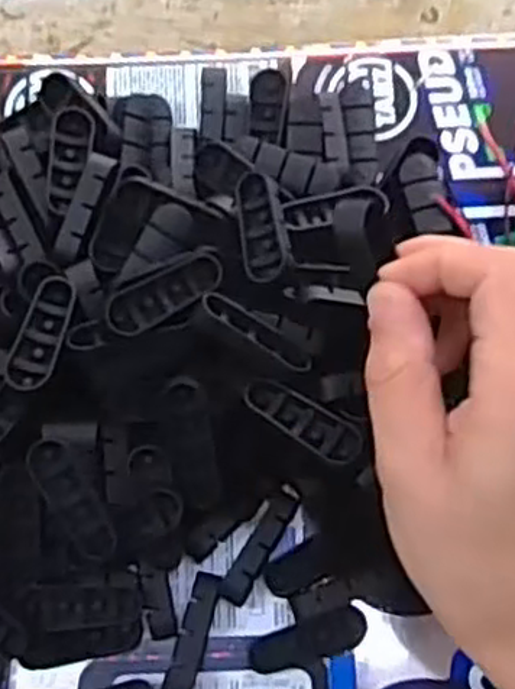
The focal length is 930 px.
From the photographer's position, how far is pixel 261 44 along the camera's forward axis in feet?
1.473

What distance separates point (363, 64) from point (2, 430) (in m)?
0.233

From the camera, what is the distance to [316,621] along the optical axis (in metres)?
0.361

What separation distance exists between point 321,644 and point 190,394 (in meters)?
0.112

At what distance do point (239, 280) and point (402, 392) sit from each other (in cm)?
9.7

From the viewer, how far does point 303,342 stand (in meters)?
0.360

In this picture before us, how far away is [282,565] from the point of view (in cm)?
37.1

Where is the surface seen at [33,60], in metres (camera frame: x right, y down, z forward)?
(-0.103, -0.131, 0.433)

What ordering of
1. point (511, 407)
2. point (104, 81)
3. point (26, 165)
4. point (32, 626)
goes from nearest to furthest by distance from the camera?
point (511, 407), point (32, 626), point (26, 165), point (104, 81)

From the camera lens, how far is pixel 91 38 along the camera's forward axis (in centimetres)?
45.0

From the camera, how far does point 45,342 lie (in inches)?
13.82

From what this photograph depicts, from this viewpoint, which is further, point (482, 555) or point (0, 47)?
point (0, 47)

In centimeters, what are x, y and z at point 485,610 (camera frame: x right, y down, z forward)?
(7.0, 8.2, 28.7)

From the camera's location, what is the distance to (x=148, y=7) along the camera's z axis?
45.4 cm

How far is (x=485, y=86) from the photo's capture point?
0.432 metres

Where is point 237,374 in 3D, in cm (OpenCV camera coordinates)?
(-0.7, 1.1, 34.9)

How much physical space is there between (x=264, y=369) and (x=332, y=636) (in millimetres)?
108

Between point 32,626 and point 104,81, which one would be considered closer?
point 32,626

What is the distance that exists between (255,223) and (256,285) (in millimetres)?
26

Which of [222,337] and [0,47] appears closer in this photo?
[222,337]

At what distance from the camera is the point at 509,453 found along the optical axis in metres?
0.270

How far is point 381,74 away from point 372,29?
3.7 cm

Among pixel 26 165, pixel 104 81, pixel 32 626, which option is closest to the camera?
pixel 32 626
